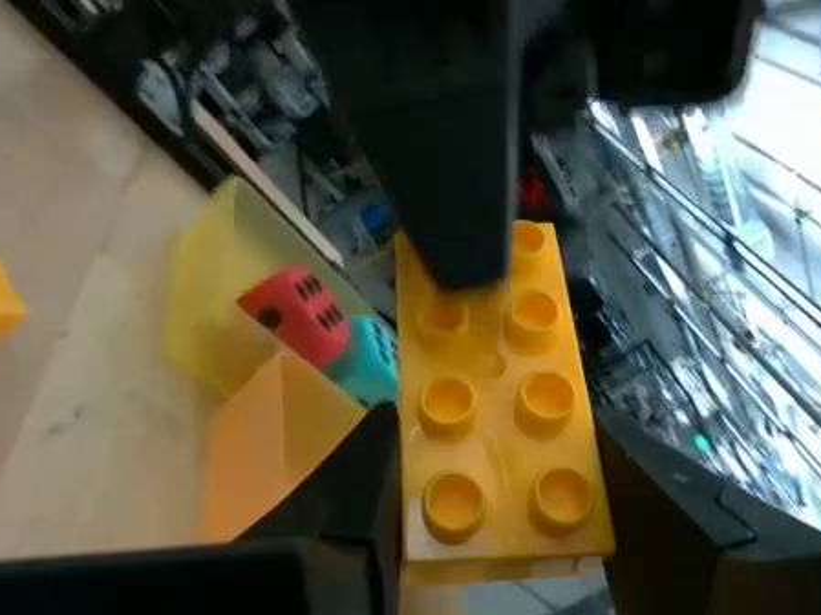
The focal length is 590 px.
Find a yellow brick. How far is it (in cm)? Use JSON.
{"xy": [505, 509], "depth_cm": 9.1}
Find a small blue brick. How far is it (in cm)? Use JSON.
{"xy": [362, 372], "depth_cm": 50.8}
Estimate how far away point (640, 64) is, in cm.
17.2
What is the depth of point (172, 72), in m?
0.570
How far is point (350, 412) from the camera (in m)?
0.451
